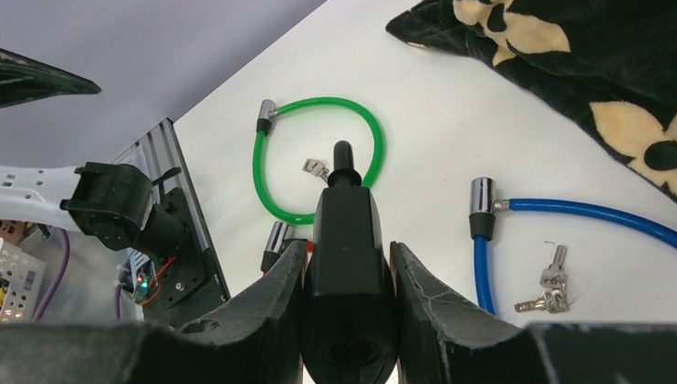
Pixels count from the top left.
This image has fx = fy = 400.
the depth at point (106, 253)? About 63.8 centimeters
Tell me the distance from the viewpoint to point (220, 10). About 71.3 centimeters
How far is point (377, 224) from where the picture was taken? About 13.0 centimeters
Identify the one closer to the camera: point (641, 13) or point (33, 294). Point (641, 13)
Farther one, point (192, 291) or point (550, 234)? Point (192, 291)
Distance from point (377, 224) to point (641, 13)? About 29.6 centimeters
